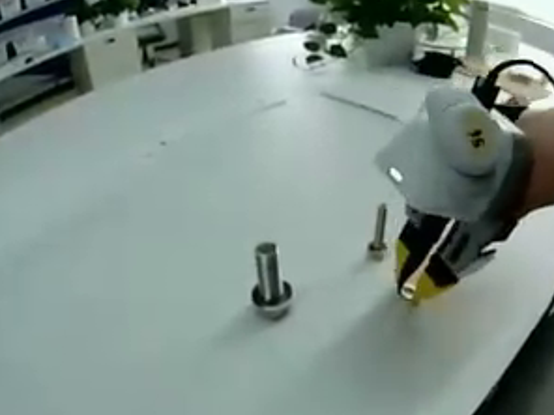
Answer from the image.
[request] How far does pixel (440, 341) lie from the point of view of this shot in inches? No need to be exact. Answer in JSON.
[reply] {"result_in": 12}
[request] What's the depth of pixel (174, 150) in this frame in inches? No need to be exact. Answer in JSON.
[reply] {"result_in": 25}
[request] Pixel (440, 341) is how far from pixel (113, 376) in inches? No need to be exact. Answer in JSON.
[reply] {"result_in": 11}
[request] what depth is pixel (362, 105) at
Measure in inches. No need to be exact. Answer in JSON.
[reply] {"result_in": 29}
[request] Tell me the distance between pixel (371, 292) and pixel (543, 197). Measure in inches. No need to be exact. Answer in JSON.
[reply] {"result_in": 7}
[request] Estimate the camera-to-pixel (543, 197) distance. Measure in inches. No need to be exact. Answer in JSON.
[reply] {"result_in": 9}
